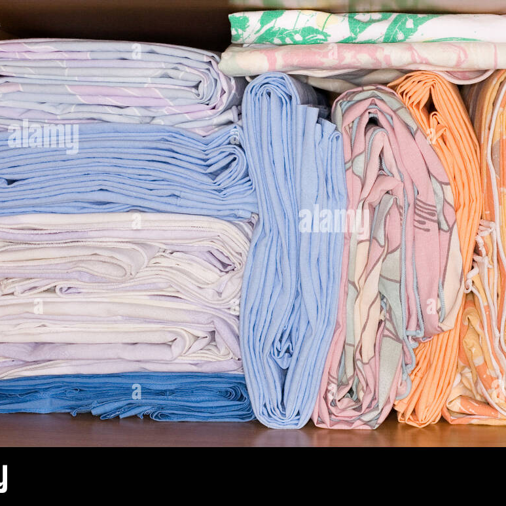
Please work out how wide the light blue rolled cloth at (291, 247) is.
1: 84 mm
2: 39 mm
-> 1
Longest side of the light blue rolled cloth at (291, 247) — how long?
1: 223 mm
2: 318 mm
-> 2
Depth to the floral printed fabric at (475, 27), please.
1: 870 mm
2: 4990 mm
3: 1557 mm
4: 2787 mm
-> 1
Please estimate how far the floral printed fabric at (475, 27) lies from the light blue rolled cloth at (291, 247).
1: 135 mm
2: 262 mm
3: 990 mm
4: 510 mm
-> 2
